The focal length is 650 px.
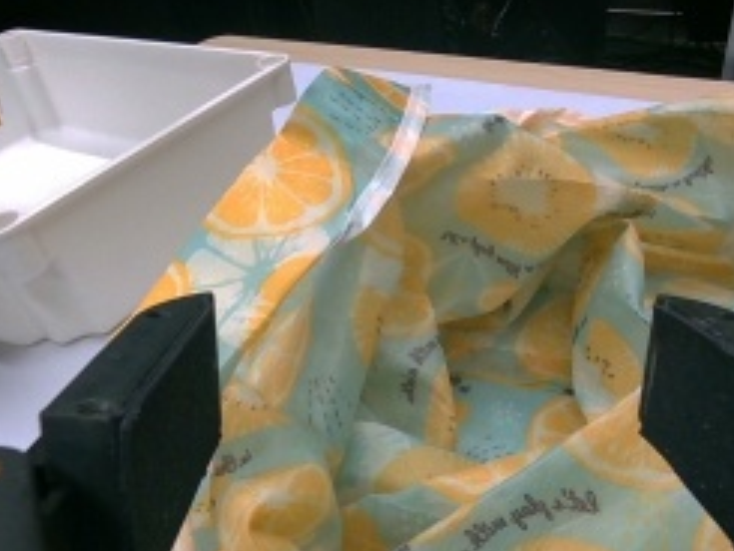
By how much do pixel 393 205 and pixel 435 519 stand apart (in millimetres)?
94

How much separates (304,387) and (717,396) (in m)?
0.12

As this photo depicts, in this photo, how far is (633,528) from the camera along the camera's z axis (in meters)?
0.16

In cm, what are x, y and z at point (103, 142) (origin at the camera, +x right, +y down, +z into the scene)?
(-20.5, -10.3, 51.0)

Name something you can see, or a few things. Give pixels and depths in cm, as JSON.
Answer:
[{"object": "citrus-print cloth", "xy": [579, 268], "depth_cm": 24.0}]

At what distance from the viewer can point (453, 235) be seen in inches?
9.00

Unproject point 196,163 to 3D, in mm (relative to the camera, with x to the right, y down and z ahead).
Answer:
(-87, -57, 333)

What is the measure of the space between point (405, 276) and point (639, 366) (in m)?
0.08

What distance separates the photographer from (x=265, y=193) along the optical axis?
0.19 metres

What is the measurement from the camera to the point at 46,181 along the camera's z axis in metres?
0.48

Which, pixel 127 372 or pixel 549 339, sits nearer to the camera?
pixel 127 372

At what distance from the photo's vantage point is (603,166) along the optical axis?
10.50 inches

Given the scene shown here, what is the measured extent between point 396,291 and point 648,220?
0.09 meters

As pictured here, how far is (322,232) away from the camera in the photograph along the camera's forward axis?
178 millimetres

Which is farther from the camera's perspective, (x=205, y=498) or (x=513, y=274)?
(x=513, y=274)

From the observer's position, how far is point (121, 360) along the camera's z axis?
78mm

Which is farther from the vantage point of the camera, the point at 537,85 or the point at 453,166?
the point at 537,85

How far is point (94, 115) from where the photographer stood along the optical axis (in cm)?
50.8
